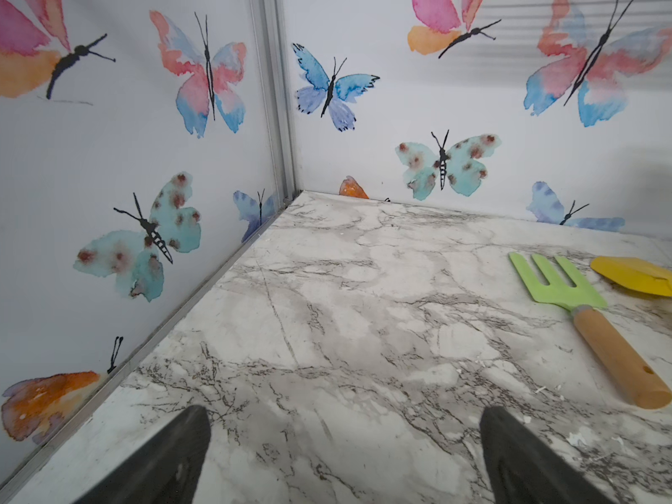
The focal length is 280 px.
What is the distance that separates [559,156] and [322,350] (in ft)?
1.404

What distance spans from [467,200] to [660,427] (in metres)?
0.349

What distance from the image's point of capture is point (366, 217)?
443 millimetres

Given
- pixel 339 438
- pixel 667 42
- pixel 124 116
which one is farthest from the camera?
pixel 667 42

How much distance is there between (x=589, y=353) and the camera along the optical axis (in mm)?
246

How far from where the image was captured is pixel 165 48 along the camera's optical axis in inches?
11.93

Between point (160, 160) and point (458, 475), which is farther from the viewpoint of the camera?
point (160, 160)

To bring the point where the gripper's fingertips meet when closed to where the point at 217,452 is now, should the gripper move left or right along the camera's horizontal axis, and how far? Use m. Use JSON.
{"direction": "left", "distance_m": 0.083}

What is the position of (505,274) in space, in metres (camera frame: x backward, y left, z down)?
(-0.329, -0.200, 0.026)

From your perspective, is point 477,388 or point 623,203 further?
point 623,203

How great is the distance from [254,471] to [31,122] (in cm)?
28.5

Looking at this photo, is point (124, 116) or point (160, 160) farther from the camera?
point (160, 160)

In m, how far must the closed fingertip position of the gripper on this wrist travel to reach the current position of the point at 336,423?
0.131

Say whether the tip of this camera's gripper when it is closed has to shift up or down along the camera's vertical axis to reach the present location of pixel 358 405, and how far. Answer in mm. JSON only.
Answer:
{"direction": "down", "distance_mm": 60}

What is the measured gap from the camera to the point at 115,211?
283 mm

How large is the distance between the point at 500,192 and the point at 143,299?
1.721 feet

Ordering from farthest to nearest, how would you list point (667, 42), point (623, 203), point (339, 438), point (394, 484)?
point (623, 203)
point (667, 42)
point (339, 438)
point (394, 484)

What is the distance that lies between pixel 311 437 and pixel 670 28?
0.546m

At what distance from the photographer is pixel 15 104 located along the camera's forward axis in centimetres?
20.6

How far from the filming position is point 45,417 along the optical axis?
0.251 m

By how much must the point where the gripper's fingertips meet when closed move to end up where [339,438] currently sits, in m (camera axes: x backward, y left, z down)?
(-0.105, -0.001, 0.072)

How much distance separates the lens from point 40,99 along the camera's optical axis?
0.218 m

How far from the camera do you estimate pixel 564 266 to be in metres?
0.332

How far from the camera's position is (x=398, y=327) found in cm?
27.4

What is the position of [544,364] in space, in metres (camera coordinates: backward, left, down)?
(-0.239, -0.180, 0.091)

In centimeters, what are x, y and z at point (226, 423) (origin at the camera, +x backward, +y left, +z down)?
(-20.9, 8.1, 11.9)

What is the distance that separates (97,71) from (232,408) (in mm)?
289
